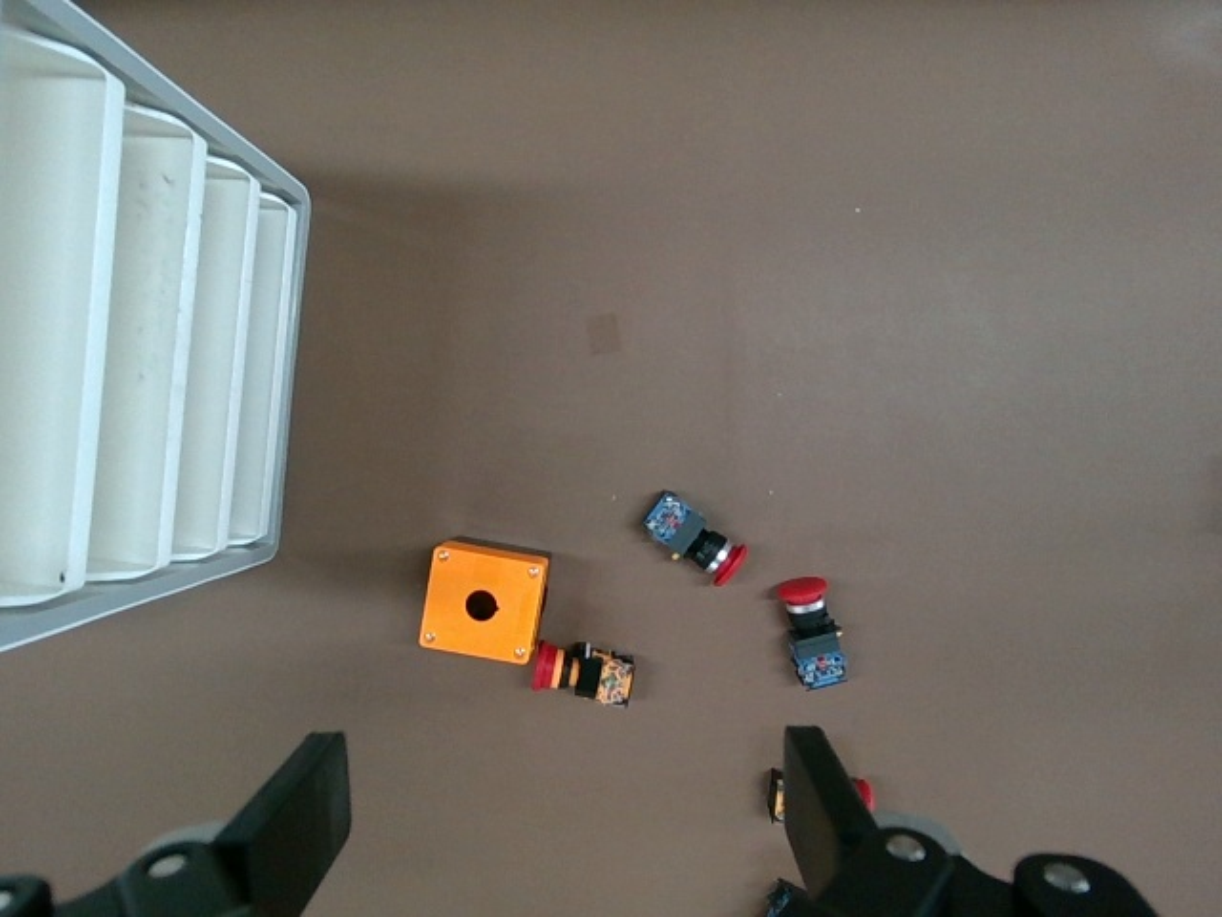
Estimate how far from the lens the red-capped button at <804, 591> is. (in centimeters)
54.7 centimeters.

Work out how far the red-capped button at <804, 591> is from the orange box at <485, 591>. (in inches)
9.1 inches.

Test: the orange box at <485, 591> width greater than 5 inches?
No.

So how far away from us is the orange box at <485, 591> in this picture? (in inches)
20.2 inches.

